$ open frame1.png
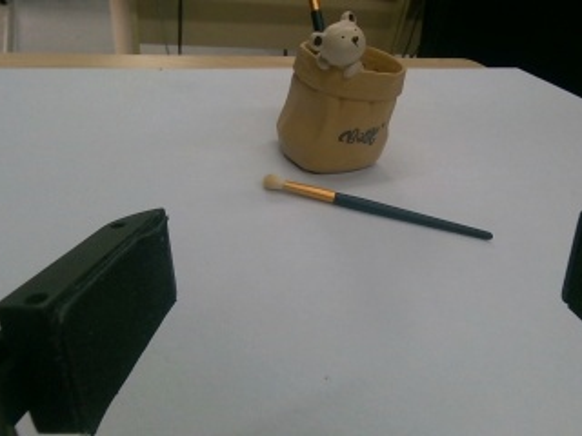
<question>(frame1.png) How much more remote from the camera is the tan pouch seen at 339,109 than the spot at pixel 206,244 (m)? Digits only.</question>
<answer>0.040</answer>
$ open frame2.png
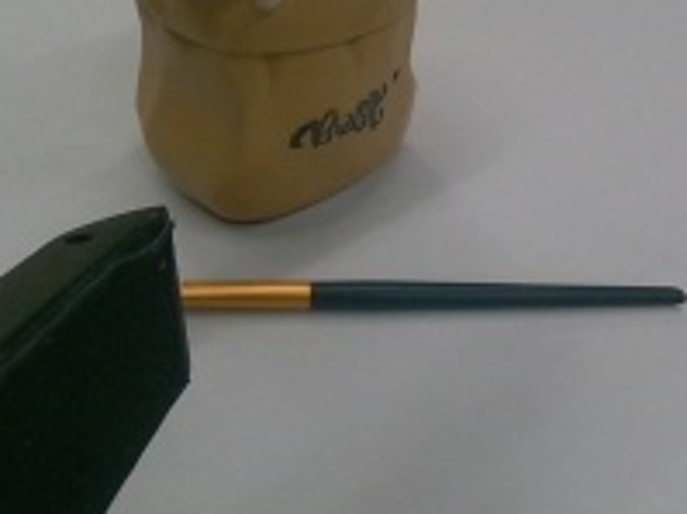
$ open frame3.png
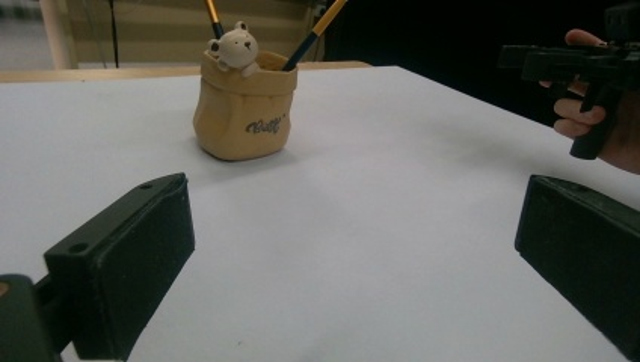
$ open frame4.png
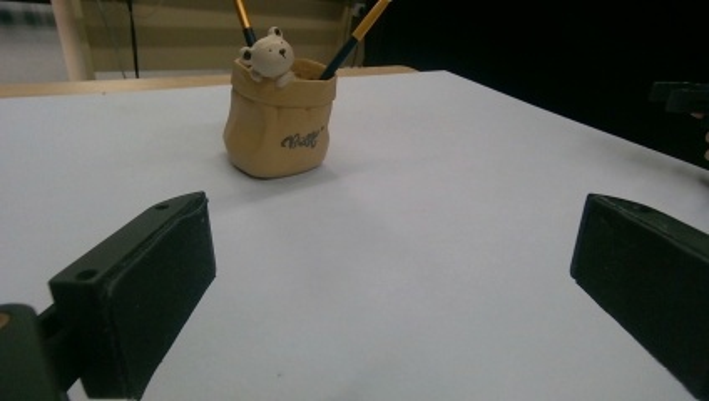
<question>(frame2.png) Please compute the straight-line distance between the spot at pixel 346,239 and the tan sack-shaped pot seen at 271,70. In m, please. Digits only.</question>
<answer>0.059</answer>
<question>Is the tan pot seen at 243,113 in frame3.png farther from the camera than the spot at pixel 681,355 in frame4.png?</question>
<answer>Yep.</answer>
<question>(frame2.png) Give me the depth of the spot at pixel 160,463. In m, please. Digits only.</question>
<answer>0.185</answer>
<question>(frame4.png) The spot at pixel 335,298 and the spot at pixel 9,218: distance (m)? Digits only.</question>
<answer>0.188</answer>
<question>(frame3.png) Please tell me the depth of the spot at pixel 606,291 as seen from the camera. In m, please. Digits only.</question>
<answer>0.066</answer>
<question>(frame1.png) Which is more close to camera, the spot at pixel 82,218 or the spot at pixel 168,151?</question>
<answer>spot at pixel 82,218</answer>
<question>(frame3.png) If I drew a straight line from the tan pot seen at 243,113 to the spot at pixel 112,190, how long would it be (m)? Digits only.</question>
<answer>0.106</answer>
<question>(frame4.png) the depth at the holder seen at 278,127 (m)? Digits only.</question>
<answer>0.259</answer>
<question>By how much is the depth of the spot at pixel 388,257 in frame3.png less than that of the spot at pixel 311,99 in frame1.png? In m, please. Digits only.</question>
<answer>0.044</answer>
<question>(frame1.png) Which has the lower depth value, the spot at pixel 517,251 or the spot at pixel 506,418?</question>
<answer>spot at pixel 506,418</answer>
